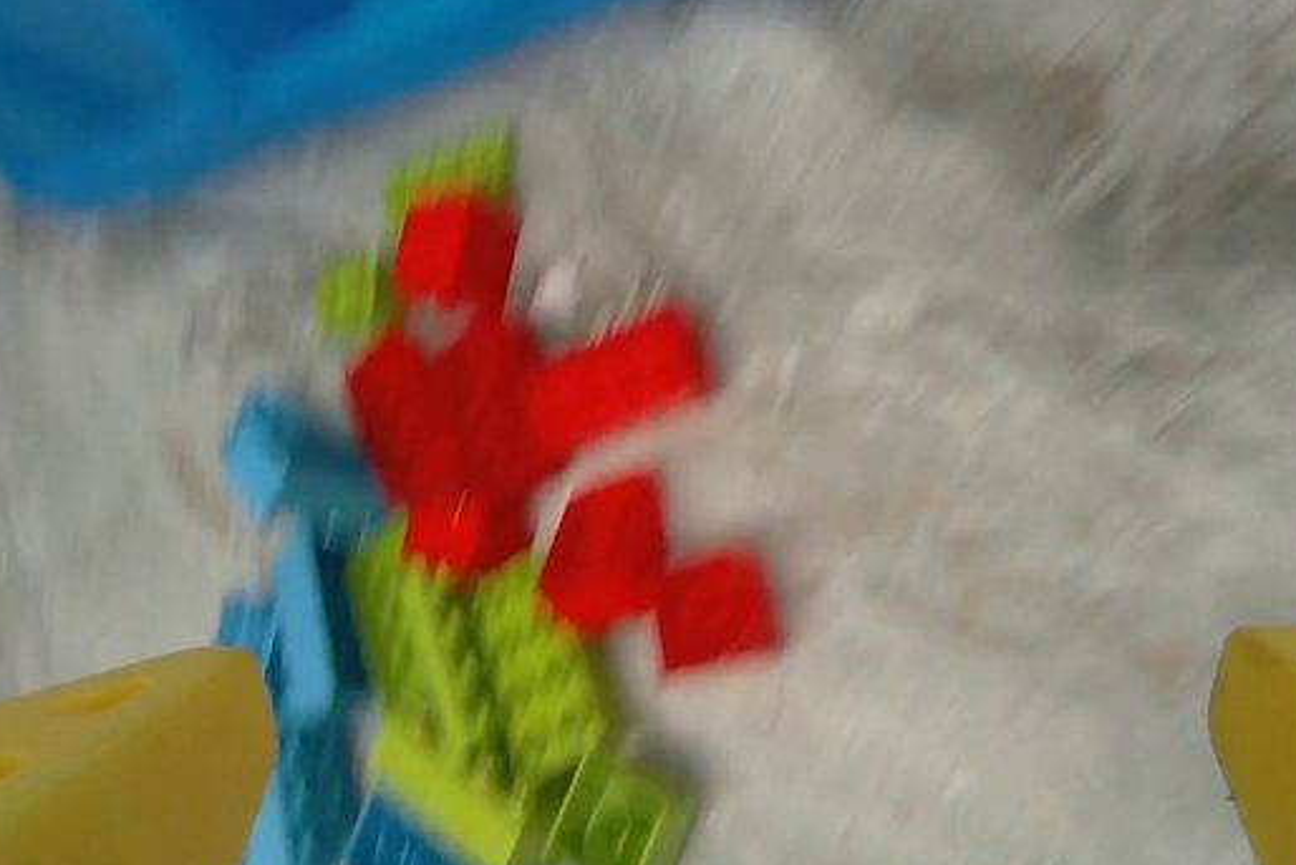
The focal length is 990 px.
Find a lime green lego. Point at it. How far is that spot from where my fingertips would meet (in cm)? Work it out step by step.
Where the fingertips would meet: at (740, 684), depth ≈ 9.3 cm
Lime green lego: at (621, 825), depth ≈ 28.3 cm
Forward = object depth − fingertip depth = 28.3 − 9.3 = 19.0 cm
Right of the fingertips ≈ -3.2 cm
Down from the fingertips ≈ 11.4 cm
Total distance = √(forward² + right² + down²) = √(19.0² + (-3.2)² + 11.4²) = 22.4 cm
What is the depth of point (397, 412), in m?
0.37
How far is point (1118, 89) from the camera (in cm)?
30.1
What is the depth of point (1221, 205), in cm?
27.7
